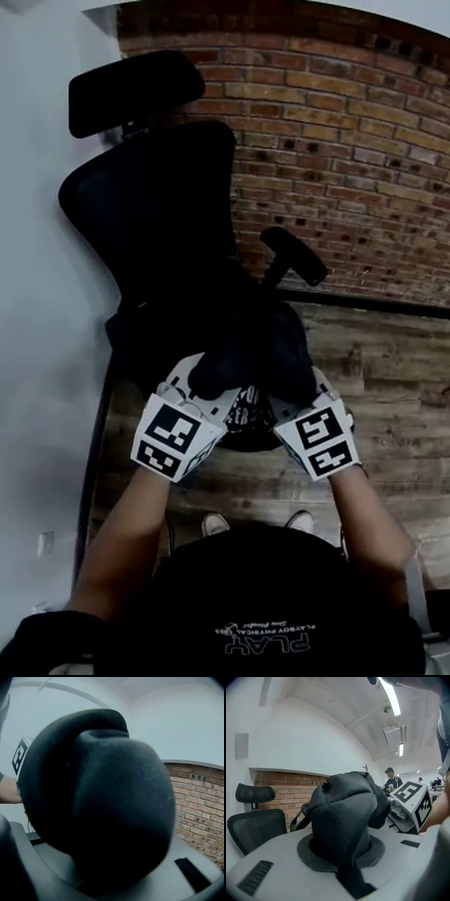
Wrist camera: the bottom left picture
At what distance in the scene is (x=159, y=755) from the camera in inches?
22.12

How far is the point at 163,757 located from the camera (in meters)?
0.54

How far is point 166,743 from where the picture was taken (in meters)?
0.49

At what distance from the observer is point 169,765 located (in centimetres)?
60.1

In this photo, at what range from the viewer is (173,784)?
0.57 metres

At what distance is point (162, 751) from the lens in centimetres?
53.5
